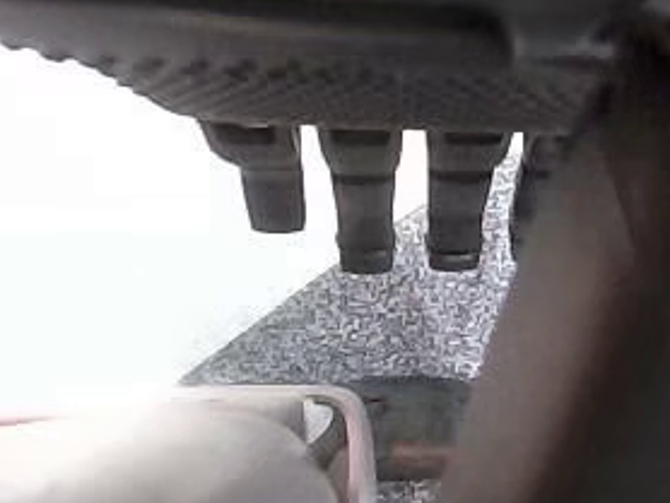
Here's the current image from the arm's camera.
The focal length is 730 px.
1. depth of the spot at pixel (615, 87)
2.8 in
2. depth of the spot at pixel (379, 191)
6.4 in
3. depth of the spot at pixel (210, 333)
19.5 in
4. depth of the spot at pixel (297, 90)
3.3 in
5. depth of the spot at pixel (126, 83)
3.4 in
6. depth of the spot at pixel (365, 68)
2.9 in
